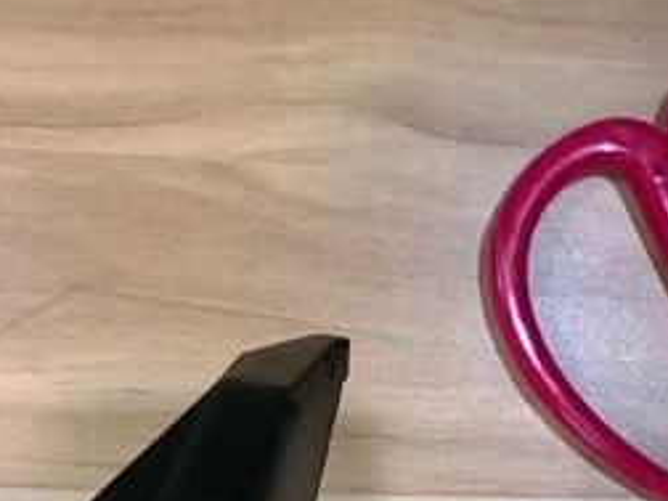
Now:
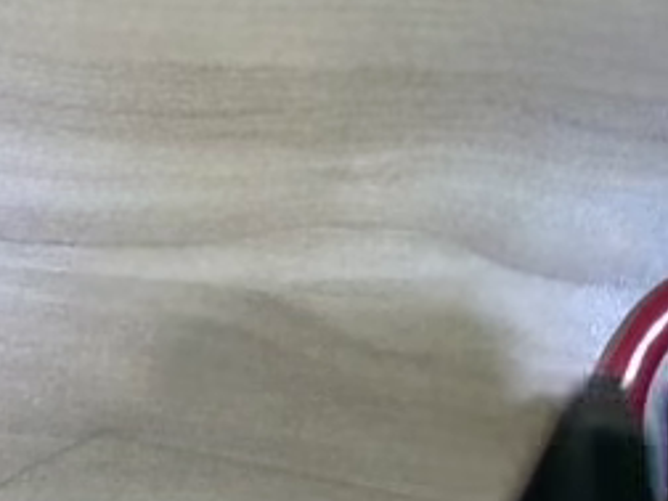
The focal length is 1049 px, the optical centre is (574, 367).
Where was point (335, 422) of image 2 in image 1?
[283, 269]
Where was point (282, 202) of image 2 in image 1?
[227, 85]
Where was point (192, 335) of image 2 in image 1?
[153, 201]
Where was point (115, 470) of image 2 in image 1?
[90, 320]
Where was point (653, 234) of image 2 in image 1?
[546, 102]
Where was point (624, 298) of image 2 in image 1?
[524, 155]
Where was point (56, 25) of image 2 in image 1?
out of view
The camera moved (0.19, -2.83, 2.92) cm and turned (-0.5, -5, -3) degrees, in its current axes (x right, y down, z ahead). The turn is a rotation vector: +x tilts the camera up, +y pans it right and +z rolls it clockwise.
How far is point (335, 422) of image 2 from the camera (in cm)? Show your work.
Same point in image 1: (283, 269)
Lens distortion: small
Corrected for the turn = (283, 269) rotated by (0.5, 5, 3) degrees = (385, 249)
Disparity in y = 249 − 422 = -173 px
Pixels from centre = 249 − 367 = -118 px
Depth = (focal length × move down − pixels from centre × move ahead) ÷ disparity = (1049 × (-2.83) − (-118) × 2.92) ÷ (-173) = (-2968.67 − (-344.56)) ÷ (-173) = -2624.11 ÷ (-173) = 15.2 cm
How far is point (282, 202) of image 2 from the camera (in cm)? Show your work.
Same point in image 1: (227, 85)
Lens distortion: small
Corrected for the turn = (227, 85) rotated by (0.5, 5, 3) degrees = (340, 67)
Disparity in y = 67 − 202 = -135 px
Pixels from centre = 67 − 367 = -300 px
Depth = (focal length × move down − pixels from centre × move ahead) ÷ disparity = (1049 × (-2.83) − (-300) × 2.92) ÷ (-135) = (-2968.67 − (-876)) ÷ (-135) = -2092.67 ÷ (-135) = 15.5 cm
